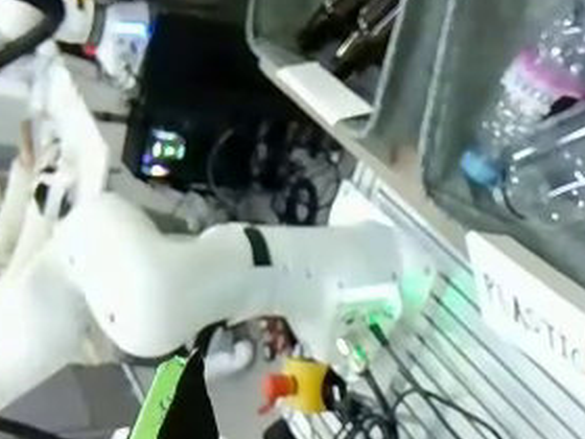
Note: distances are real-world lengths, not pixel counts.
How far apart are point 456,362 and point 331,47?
0.39 metres

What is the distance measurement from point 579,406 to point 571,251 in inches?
9.43

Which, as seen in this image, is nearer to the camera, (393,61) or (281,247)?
(393,61)

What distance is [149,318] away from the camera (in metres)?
0.81

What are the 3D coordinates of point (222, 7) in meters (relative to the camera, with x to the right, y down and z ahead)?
(-0.197, -0.570, 2.014)

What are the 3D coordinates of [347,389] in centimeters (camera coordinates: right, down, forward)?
(7.3, 23.5, 103.6)

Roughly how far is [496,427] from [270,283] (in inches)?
12.15

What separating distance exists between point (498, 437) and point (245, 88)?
55.03 inches

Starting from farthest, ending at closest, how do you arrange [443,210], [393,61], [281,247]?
[281,247] > [393,61] > [443,210]

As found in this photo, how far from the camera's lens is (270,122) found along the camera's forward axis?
220.8 cm

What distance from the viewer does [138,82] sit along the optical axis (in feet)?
6.11

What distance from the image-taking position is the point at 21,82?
2601mm

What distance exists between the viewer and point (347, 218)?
1043 mm

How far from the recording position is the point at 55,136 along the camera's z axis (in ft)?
7.37

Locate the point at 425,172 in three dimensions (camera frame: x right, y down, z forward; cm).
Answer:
(10.3, -3.7, 59.0)

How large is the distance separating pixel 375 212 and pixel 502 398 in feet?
1.03

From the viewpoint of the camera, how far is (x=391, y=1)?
0.72 meters

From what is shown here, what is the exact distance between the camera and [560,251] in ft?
1.81

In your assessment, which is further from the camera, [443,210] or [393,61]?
[393,61]

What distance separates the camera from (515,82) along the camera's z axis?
1.899ft

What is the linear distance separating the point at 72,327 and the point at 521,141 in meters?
0.52

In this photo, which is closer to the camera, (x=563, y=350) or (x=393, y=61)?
(x=563, y=350)

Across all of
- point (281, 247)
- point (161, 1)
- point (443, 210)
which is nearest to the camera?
point (443, 210)
